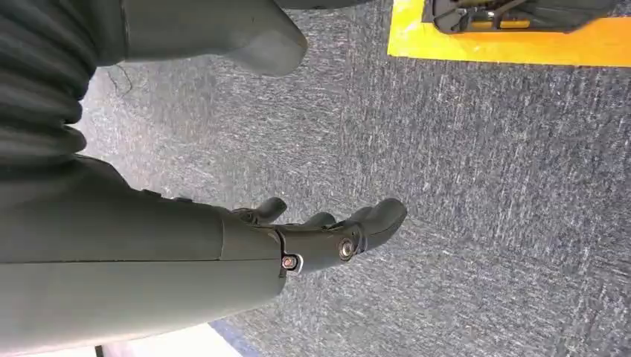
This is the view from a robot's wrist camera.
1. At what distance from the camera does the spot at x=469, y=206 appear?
Somewhere near 551 mm.
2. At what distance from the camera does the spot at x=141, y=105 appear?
Somewhere near 1285 mm.
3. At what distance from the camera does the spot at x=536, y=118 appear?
Somewhere near 463 mm.
